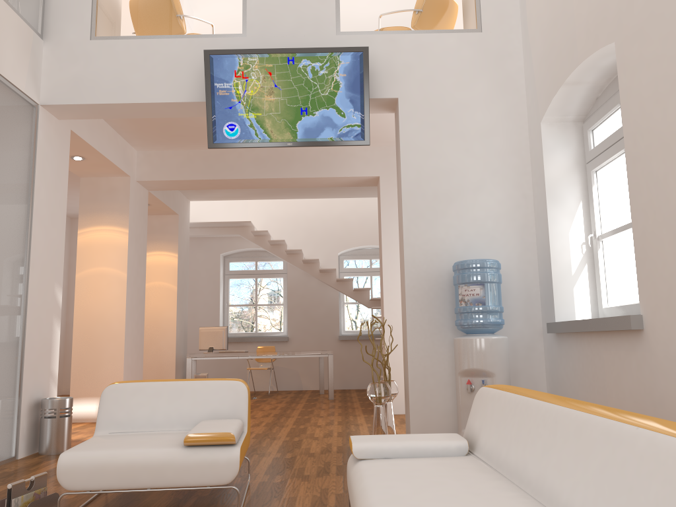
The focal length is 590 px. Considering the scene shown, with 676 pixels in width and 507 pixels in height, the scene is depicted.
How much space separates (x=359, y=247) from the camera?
1151 cm

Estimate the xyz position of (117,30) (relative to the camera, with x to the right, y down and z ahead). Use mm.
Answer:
(-1988, -2011, 5269)

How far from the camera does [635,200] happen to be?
3.28 metres

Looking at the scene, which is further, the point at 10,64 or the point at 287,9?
the point at 287,9

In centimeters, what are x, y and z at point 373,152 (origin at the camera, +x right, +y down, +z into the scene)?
(46, -132, 761)

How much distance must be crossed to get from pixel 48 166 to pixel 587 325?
465cm

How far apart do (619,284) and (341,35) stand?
10.3ft

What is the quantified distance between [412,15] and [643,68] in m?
2.60

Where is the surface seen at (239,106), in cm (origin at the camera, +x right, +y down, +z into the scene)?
(-84, -125, 498)

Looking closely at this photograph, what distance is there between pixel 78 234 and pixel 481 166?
4.99 meters

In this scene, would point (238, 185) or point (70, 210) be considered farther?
point (70, 210)

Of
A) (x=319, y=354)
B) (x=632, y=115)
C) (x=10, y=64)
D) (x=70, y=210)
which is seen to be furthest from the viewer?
(x=70, y=210)

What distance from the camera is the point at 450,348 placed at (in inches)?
189

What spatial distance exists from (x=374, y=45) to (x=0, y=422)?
4.36m

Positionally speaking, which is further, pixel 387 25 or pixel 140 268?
pixel 140 268

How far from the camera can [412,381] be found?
15.7ft

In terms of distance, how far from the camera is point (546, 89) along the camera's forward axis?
4624 millimetres

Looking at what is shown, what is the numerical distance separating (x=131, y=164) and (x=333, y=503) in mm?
5523

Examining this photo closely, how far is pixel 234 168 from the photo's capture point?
7.58 m

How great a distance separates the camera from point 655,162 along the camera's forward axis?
3072 millimetres

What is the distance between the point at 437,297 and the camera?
4.87 meters

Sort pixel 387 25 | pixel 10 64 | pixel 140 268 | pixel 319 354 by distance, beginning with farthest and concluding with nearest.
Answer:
1. pixel 319 354
2. pixel 140 268
3. pixel 387 25
4. pixel 10 64

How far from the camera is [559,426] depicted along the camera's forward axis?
1.89m
